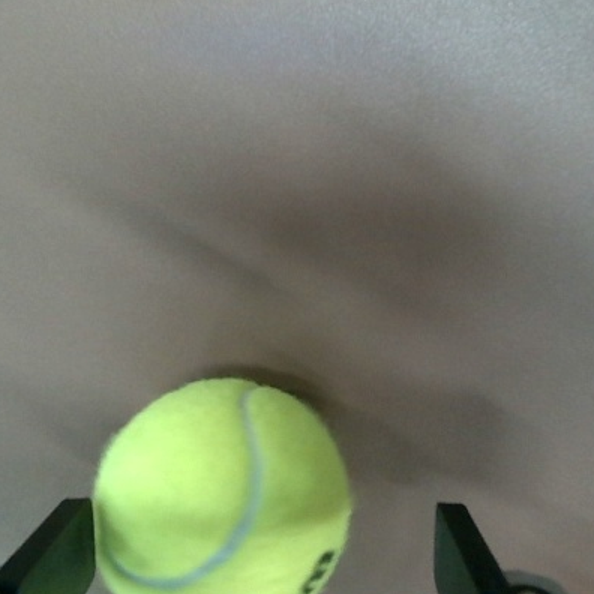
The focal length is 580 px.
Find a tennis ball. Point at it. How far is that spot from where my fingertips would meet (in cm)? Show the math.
Where the fingertips would meet: at (270, 516), depth ≈ 16.4 cm
Tennis ball: at (222, 498), depth ≈ 13.5 cm
Ahead = object depth - fingertip depth = 13.5 - 16.4 = -2.9 cm
Right of the fingertips ≈ -0.9 cm
Down from the fingertips ≈ -1.5 cm
Total distance = sqrt(ahead^2 + right^2 + down^2) = sqrt((-2.9)^2 + (-0.9)^2 + (-1.5)^2) = 3.4 cm
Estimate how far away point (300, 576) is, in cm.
14.2
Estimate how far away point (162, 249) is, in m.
0.17
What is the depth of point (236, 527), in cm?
13.4
